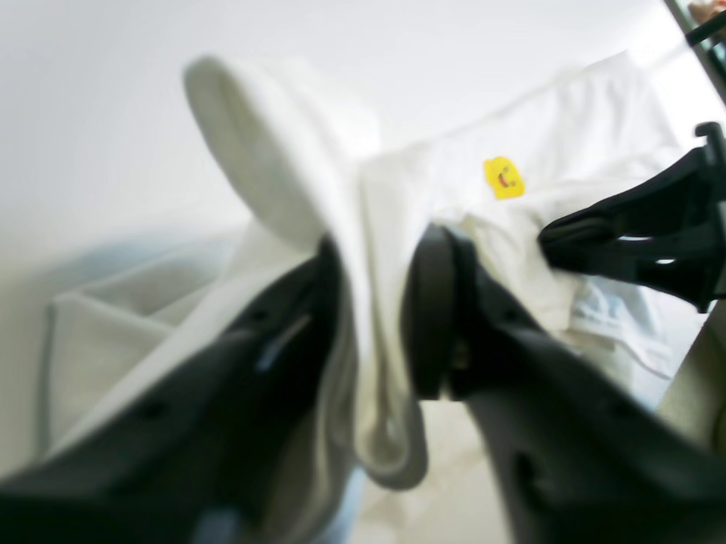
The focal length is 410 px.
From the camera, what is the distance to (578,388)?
0.062 meters

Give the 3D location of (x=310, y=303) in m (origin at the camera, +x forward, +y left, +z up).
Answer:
(0.088, 0.011, -0.007)

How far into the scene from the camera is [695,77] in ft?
1.239

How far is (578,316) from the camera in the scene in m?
0.241

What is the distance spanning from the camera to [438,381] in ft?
0.297

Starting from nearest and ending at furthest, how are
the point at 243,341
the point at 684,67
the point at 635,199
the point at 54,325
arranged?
the point at 243,341, the point at 54,325, the point at 635,199, the point at 684,67

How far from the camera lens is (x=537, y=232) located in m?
0.243

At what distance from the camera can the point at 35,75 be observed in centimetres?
17.4

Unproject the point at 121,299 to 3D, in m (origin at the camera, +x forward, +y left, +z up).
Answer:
(0.162, 0.091, -0.011)

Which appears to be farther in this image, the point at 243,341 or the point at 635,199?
the point at 635,199

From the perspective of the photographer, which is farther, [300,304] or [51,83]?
[51,83]

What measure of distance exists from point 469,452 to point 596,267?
0.126 metres

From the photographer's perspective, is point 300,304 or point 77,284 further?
point 77,284

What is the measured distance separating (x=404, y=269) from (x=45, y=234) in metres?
0.143

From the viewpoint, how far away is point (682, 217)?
206 mm

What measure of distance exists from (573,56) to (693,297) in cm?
21.1

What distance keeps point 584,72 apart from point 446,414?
28.2cm

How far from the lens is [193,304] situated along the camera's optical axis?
17.0cm

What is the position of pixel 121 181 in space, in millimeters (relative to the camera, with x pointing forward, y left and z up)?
(174, 98, 37)

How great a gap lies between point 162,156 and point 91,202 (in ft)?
0.109

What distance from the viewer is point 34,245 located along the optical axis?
0.517ft

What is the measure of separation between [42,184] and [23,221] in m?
0.016

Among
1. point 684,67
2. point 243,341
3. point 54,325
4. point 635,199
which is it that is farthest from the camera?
point 684,67
